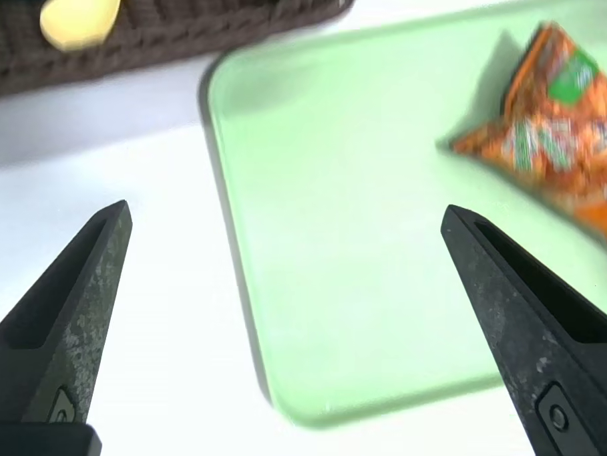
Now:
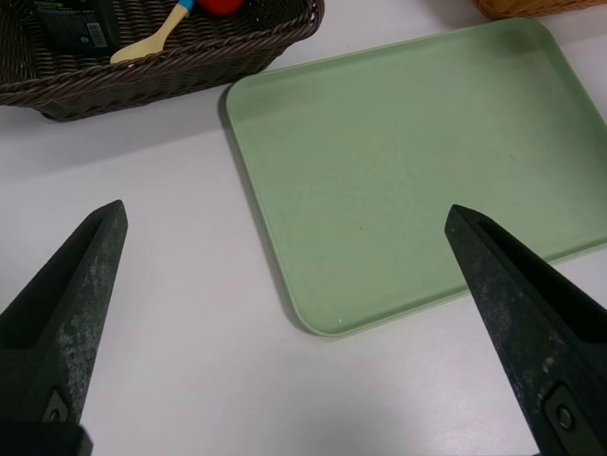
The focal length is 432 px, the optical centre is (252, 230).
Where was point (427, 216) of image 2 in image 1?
hidden
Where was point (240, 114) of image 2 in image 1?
[226, 108]
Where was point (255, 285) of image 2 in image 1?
[224, 350]
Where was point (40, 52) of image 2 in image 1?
out of view
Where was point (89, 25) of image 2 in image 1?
out of view
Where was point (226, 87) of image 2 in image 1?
[212, 61]
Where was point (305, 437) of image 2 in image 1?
out of view
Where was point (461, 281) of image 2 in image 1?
[490, 367]
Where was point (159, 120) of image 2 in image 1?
[114, 106]
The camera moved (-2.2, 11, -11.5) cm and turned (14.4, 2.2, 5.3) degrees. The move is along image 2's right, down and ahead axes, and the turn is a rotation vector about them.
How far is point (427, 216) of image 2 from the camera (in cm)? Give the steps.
Match in image 1: hidden, so can't triangulate
Depth by eye ≈ 41.4 cm
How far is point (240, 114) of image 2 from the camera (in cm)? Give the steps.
Match in image 1: (226, 108)
Lens distortion: small
Corrected for the turn = (226, 108) rotated by (-14.4, -2.2, -5.3) degrees = (205, 223)
Disparity in y = 223 - 114 = 109 px
Pixels from centre = 223 - 230 = -7 px
Depth = (focal length × move down - pixels from centre × move ahead) / disparity = (432 × 11 - (-7) × (-11.5)) / 109 = (4752 - 80.5) / 109 = 4671.5 / 109 = 42.9 cm
